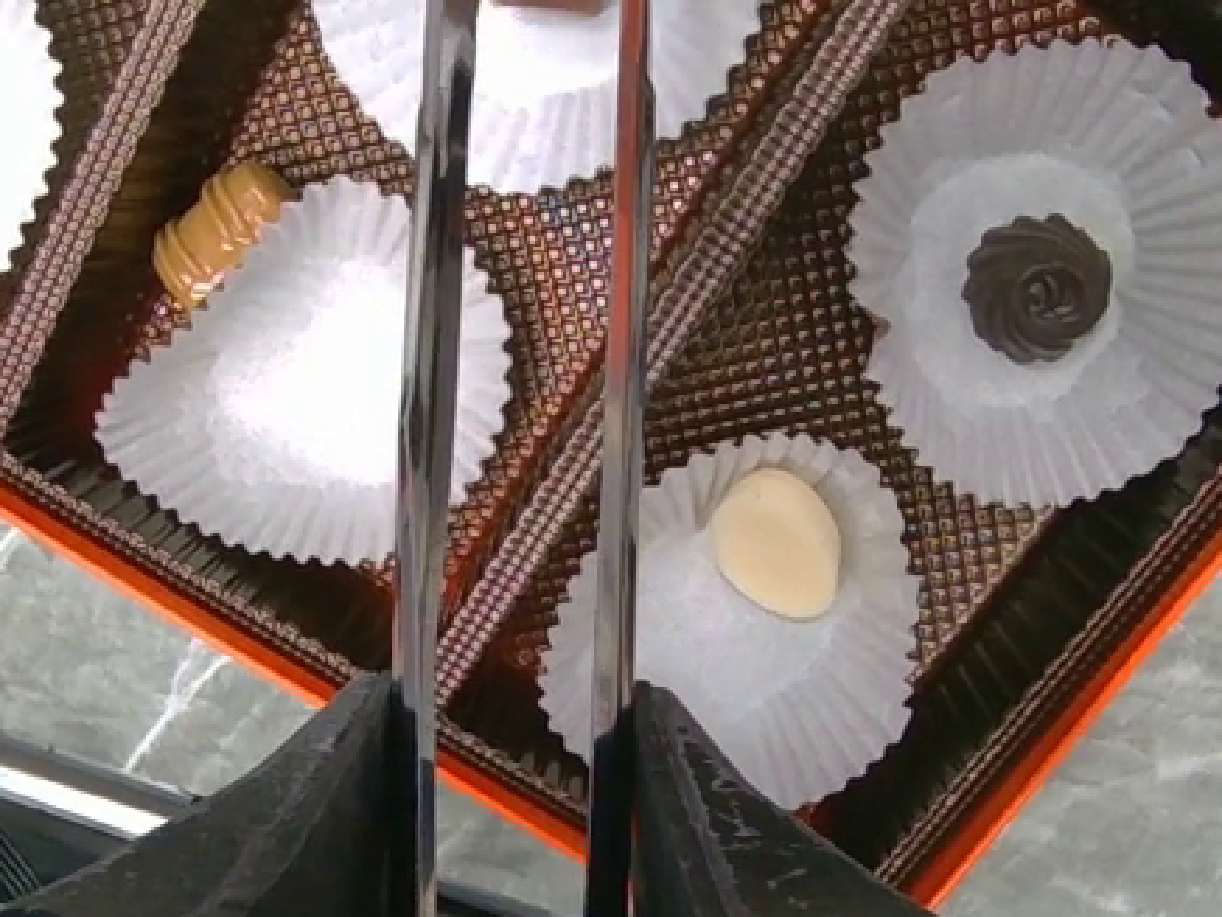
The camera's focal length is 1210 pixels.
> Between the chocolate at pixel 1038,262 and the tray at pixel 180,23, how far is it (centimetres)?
17cm
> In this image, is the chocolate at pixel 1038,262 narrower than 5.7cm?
Yes
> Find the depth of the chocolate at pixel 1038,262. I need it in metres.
0.24m
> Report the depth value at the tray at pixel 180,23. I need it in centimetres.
21cm
